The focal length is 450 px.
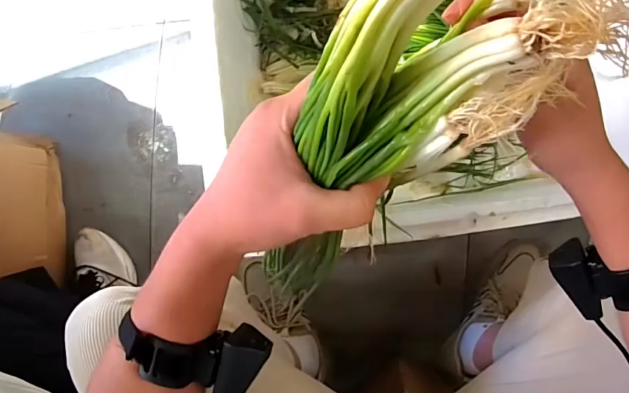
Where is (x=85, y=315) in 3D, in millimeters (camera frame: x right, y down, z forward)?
(-218, 115, 380)

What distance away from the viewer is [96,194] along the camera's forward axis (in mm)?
845

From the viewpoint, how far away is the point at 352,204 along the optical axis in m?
0.237

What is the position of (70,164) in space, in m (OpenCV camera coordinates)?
(-0.514, -0.063, 0.852)

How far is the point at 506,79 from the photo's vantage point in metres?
0.189

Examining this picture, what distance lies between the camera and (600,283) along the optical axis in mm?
292

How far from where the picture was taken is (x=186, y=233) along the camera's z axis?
0.877 feet

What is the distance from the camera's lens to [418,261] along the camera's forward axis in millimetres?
788

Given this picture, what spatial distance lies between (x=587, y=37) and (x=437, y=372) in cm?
73.5

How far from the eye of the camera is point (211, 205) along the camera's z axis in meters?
0.258

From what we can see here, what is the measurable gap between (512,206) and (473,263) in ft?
1.078

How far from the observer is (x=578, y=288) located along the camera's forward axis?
1.031 ft

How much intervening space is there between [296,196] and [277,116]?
0.044 m

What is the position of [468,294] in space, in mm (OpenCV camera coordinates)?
(280, 181, 779)

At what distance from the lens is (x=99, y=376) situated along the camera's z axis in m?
0.282
